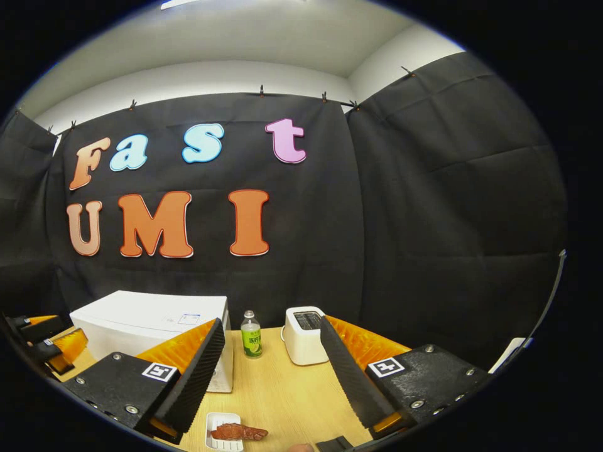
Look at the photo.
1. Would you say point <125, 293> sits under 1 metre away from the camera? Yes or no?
yes
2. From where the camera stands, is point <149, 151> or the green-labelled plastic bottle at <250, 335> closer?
the green-labelled plastic bottle at <250, 335>
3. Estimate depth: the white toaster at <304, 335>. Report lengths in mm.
approx. 470 millimetres
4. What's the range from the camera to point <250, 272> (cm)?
approx. 79 centimetres
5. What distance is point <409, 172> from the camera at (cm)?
approx. 79 centimetres
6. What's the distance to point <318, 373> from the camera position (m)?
approx. 0.44 metres
